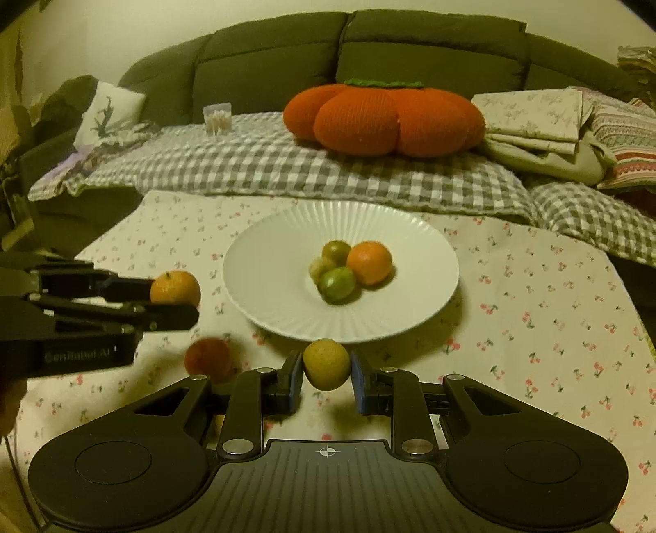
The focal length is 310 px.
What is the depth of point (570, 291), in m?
0.27
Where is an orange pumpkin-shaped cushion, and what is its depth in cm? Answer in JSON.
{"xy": [356, 121], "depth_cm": 38.6}
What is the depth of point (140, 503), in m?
0.03
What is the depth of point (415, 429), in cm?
6.4
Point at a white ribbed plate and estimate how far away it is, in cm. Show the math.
Pixel: (269, 285)
Edges: (223, 265), (458, 278)
Size in pixels = sqrt((458 - 223)^2 + (278 - 265)^2) = 235 px
True size ≈ 20.1 cm
Distance = focal length * true size / size in pixels = 310 * 20.1 / 235 = 26.5 cm
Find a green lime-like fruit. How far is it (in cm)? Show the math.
Pixel: (335, 285)
Edges: (320, 292), (355, 277)
Size in pixels = sqrt((355 - 320)^2 + (292 - 277)^2) = 38 px
True size ≈ 3.3 cm
Distance = focal length * true size / size in pixels = 310 * 3.3 / 38 = 26.9 cm
